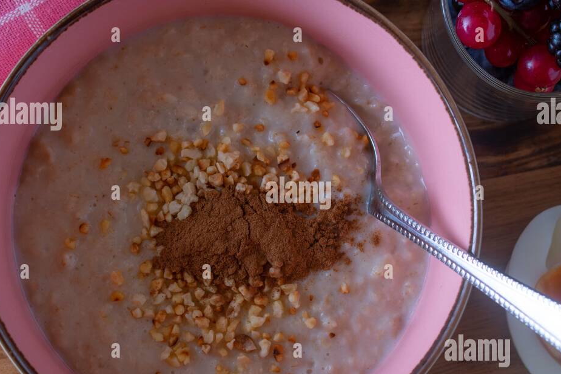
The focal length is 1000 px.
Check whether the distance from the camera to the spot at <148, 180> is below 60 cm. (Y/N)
Y

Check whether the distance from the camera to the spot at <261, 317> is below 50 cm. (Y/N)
Y

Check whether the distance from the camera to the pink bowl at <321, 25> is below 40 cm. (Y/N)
Y

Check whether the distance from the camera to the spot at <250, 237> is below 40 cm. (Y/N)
Y

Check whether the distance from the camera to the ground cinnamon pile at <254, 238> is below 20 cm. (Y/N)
N

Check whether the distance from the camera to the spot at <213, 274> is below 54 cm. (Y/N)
Y

